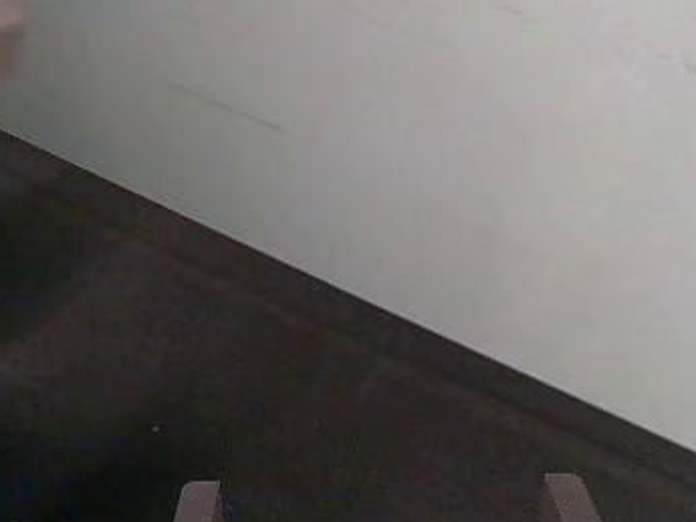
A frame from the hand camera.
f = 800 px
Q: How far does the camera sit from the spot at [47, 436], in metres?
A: 0.286 metres.
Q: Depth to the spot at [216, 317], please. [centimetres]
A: 37.5 centimetres.
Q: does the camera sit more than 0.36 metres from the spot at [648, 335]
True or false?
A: True.
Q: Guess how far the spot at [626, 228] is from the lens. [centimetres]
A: 67.4 centimetres.
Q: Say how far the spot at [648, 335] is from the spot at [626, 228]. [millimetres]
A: 102 millimetres.
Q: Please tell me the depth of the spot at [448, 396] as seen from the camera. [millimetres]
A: 382 millimetres.
